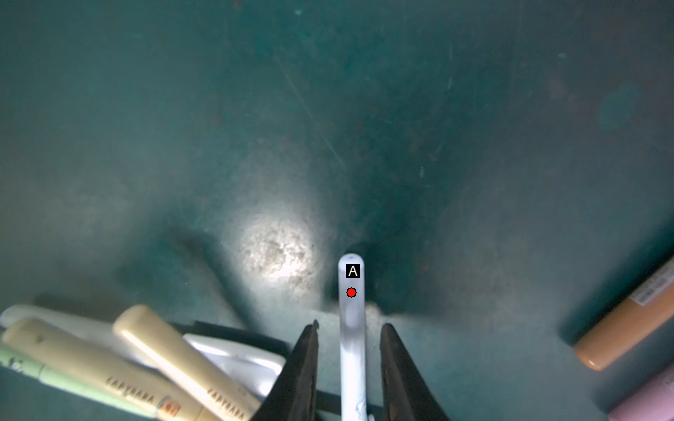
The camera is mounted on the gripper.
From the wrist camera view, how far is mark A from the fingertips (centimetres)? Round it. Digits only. 2
